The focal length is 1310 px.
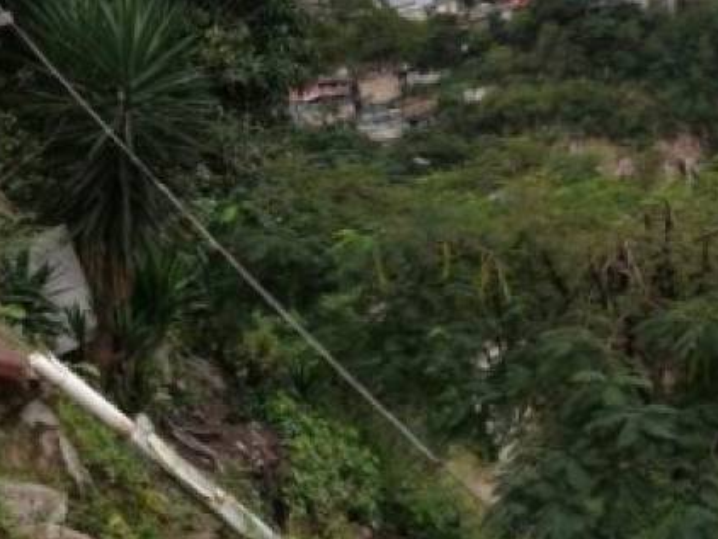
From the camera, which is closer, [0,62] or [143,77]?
[143,77]

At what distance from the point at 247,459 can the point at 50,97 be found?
337cm

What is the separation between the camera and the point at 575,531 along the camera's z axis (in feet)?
27.5

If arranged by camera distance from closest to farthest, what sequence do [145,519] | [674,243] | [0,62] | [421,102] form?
1. [145,519]
2. [674,243]
3. [0,62]
4. [421,102]

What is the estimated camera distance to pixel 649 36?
43.3 metres

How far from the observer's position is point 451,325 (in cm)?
1031

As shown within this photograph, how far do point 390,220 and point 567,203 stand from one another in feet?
4.87

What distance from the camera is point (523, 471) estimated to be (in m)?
8.87

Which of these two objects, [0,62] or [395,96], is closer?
[0,62]

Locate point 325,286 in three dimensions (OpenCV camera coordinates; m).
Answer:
(-0.30, 0.15, 11.58)

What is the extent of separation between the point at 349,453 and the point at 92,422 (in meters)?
3.81

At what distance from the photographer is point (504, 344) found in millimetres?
10278

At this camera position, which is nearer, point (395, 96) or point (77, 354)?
point (77, 354)

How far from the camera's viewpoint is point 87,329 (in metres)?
10.3

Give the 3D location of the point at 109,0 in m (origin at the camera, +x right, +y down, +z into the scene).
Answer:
(-2.06, -2.22, 10.74)

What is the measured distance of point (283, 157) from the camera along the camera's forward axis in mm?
13671

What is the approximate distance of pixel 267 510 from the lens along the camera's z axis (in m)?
10.0

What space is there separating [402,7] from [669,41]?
69.5 ft

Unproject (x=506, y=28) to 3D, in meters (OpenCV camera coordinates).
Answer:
(5.18, -8.54, 46.80)

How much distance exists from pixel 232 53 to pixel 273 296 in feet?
10.8

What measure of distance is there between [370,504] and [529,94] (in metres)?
28.3

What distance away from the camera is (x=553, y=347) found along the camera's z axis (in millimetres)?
9069

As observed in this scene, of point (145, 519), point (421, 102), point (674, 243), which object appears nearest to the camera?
point (145, 519)
